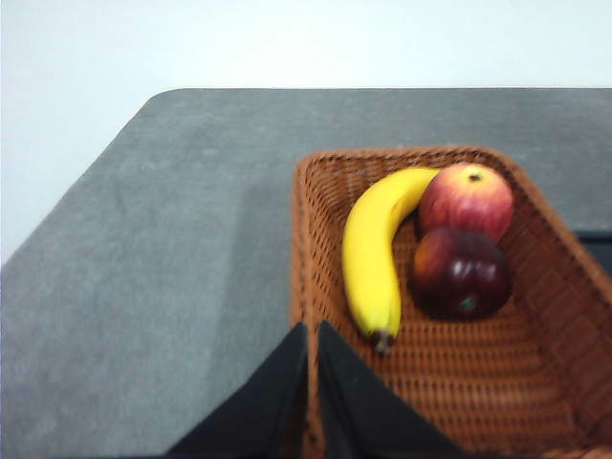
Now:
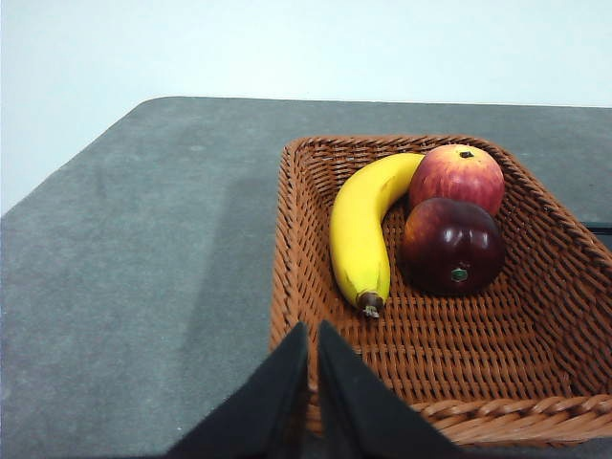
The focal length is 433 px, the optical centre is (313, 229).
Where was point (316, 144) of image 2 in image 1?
[326, 160]
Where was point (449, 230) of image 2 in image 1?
[458, 264]
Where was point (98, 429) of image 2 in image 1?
out of view
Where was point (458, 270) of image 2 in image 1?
[466, 301]
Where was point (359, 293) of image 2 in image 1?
[371, 329]
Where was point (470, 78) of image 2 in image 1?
[483, 63]
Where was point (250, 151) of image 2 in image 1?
[261, 154]
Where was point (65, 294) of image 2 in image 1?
[96, 320]
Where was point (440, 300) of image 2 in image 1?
[449, 324]
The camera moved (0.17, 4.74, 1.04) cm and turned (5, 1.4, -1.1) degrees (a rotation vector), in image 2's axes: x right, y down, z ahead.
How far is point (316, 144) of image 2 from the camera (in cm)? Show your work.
Same point in image 1: (326, 160)
Lens distortion: small
Corrected for the turn = (326, 160) rotated by (-5, -1.4, 1.1) degrees = (316, 198)
Shift in y = 198 - 144 = 54 px
Pixels from centre = 198 - 229 = -31 px
Depth = (focal length · move down - pixels from centre · move ahead) / shift = (433 · 4.74 - (-31) · 1.04) / 54 = (2052.42 - (-32.24)) / 54 = 2084.66 / 54 = 38.6 cm
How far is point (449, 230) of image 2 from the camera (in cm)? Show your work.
Same point in image 1: (458, 264)
Lens distortion: small
Corrected for the turn = (458, 264) rotated by (-5, -1.4, 1.1) degrees = (447, 305)
Shift in y = 305 - 230 = 75 px
Pixels from centre = 305 - 229 = 76 px
Depth = (focal length · move down - pixels from centre · move ahead) / shift = (433 · 4.74 - 76 · 1.04) / 75 = (2052.42 - 79.04) / 75 = 1973.38 / 75 = 26.3 cm
